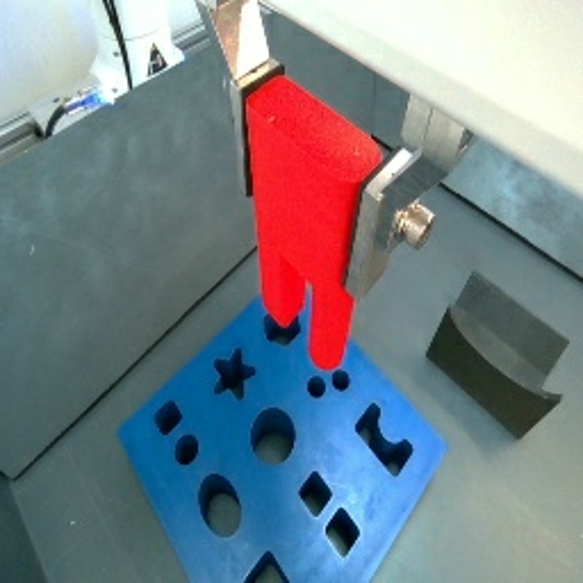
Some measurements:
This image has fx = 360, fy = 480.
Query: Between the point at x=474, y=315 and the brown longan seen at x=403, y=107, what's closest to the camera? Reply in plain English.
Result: There isn't a brown longan in this view.
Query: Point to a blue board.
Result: x=285, y=467
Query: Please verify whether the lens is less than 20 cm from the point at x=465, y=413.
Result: no
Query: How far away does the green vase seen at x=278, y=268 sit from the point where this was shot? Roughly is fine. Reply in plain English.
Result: No green vase in view, so I can't say.
